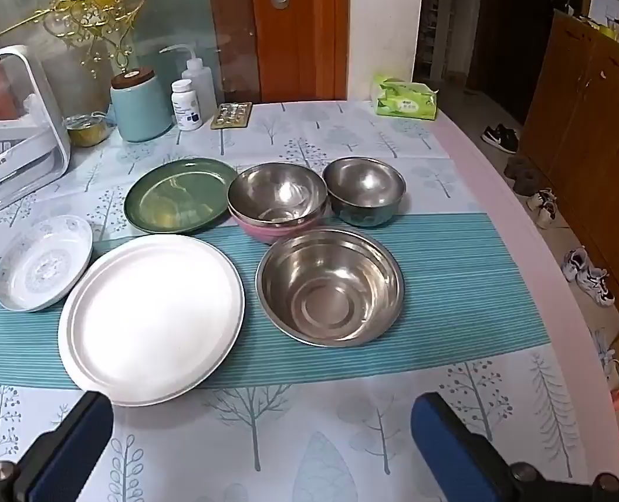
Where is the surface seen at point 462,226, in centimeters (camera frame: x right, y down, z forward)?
(22.5, -4.0, 49.4)

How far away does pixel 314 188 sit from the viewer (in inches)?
17.19

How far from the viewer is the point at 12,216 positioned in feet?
1.637

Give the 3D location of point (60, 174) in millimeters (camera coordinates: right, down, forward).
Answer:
(-474, -165, 565)

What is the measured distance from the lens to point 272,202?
45.4 cm

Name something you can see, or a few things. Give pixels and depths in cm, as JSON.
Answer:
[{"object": "large white plate", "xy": [152, 318], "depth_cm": 37.4}, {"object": "patterned white dish", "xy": [44, 262], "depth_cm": 41.6}, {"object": "large steel bowl", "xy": [331, 286], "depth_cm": 40.7}, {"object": "pink-sided steel bowl", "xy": [277, 201], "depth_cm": 45.5}, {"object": "green plate", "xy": [180, 195], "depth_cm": 50.9}, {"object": "small dark-sided steel bowl", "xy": [365, 190], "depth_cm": 48.2}]

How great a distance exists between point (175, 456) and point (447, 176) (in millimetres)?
569

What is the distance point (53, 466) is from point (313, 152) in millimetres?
593

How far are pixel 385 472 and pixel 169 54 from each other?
81.3cm

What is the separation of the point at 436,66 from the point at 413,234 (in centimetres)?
321.1

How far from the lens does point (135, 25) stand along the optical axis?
1.895 ft

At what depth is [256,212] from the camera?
1.450 ft

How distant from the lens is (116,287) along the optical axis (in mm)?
400

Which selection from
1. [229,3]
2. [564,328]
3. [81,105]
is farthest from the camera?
[81,105]

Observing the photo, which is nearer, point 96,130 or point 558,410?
point 558,410

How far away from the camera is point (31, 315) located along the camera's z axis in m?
0.364

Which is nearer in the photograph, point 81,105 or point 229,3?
point 229,3

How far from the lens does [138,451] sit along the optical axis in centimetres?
27.2
